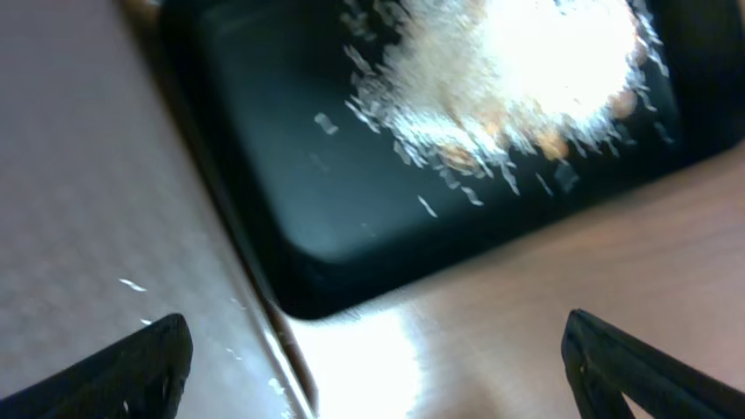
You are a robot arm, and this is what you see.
Prompt: How should I move, left or right, to get my gripper in line with the black tray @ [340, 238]? Use a full sentence.
Response: The lateral correction needed for the black tray is to the left.

Prompt: Please report the distance between the lens and the black tray. Give it in centimetres. Use a full sentence.
Response: From the viewpoint of this photo, the black tray is 23.1 centimeters away.

